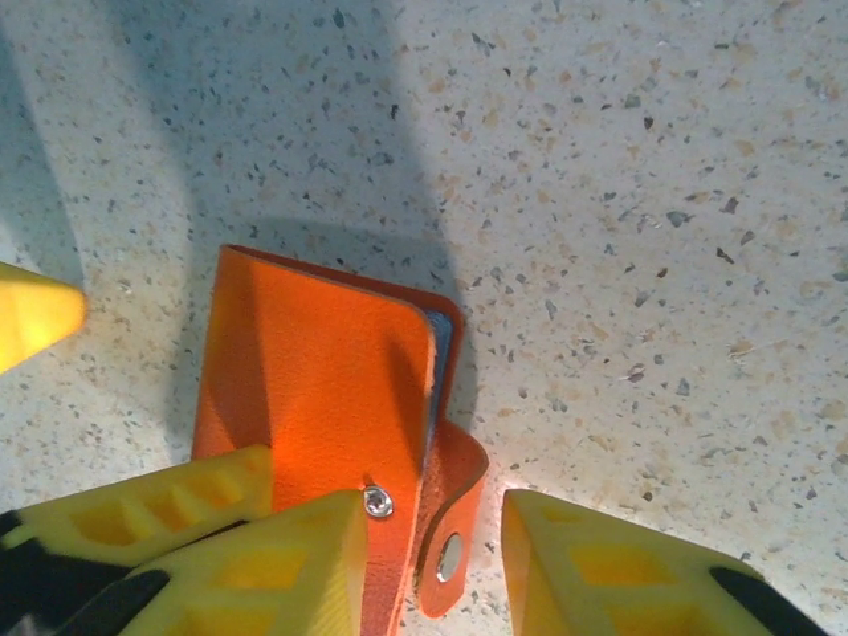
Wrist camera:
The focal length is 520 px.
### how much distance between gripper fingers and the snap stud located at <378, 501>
I'd put it at 1.2 inches.

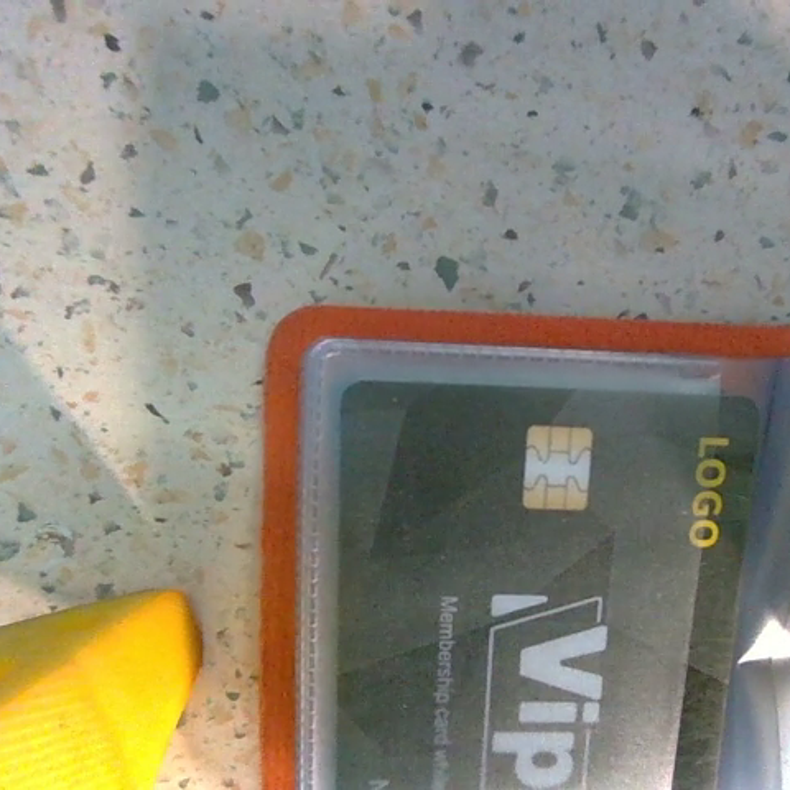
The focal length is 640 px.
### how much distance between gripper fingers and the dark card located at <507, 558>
I'd put it at 0.5 inches.

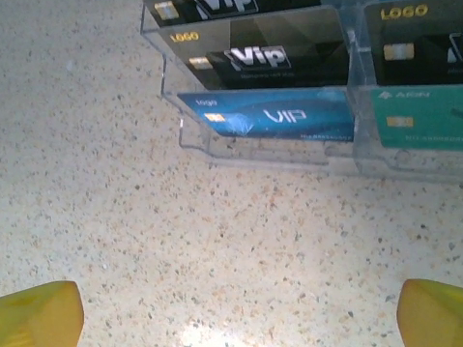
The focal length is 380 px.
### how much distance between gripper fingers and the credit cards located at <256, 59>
I'd put it at 4.8 inches.

